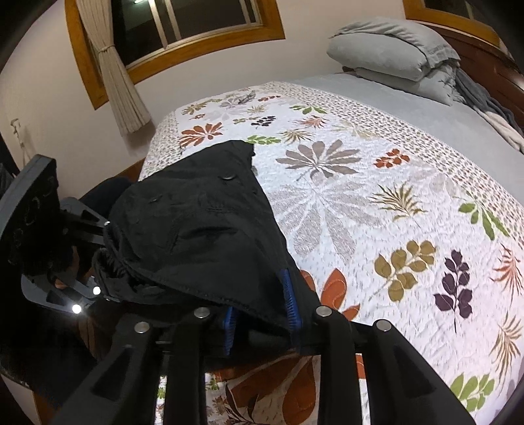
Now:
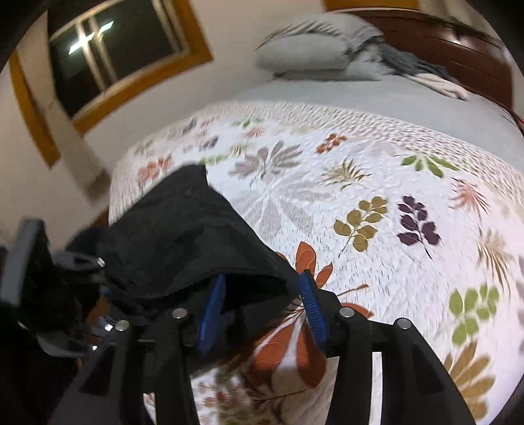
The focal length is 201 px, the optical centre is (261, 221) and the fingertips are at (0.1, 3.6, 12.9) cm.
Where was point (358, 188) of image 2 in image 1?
[410, 224]
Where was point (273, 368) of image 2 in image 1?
[259, 396]
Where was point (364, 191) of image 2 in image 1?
[416, 229]
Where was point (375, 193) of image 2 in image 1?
[427, 236]
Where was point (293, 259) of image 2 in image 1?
[321, 286]
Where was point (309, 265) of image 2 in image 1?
[336, 300]
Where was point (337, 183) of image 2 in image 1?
[391, 211]
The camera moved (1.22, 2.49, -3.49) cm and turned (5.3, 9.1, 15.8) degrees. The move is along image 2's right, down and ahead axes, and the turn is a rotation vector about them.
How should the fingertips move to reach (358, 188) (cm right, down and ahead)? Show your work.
In image 1: (410, 224)
Lens distortion: too large to triangulate
Estimated depth ≈ 27.5 cm
Right of the camera ≈ 14.5 cm
Down from the camera ≈ -5.0 cm
From the fingertips = (right, down, depth) - fingertips = (14.5, -5.0, 27.5) - (0.1, 3.6, 12.9) = (14.4, -8.6, 14.6) cm
Between the fingers? no
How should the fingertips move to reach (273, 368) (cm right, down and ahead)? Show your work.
In image 1: (259, 396)
Lens distortion: too large to triangulate
Estimated depth ≈ 14.7 cm
Right of the camera ≈ 1.0 cm
Down from the camera ≈ 13.5 cm
From the fingertips = (right, down, depth) - fingertips = (1.0, 13.5, 14.7) - (0.1, 3.6, 12.9) = (0.9, 9.9, 1.8) cm
Between the fingers? no
